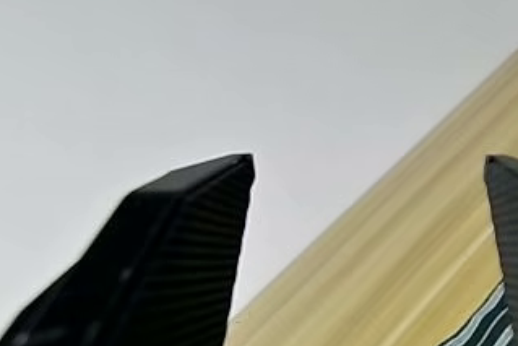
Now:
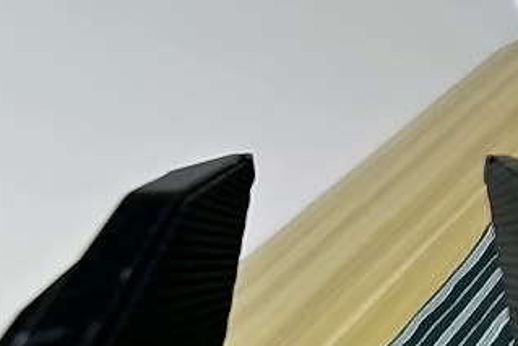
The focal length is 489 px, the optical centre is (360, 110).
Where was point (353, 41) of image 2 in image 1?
[404, 22]
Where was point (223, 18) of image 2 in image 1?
[278, 11]
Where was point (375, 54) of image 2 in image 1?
[427, 33]
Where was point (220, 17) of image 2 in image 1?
[274, 10]
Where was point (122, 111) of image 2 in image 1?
[194, 107]
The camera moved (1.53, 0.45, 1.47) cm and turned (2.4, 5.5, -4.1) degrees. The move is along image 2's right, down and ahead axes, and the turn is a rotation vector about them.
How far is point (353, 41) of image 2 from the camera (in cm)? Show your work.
In image 1: (404, 22)
Lens distortion: small
With the camera's turn undone = (404, 22) rotated by (-2.4, -5.5, 4.1) degrees = (362, 45)
Shift in x = 362 - 353 = 9 px, too small to triangulate
Depth ~ 82.8 cm
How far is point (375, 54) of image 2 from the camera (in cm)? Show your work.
In image 1: (427, 33)
Lens distortion: small
With the camera's turn undone = (427, 33) rotated by (-2.4, -5.5, 4.1) degrees = (384, 58)
Shift in x = 384 - 375 = 9 px, too small to triangulate
Depth ~ 84.3 cm
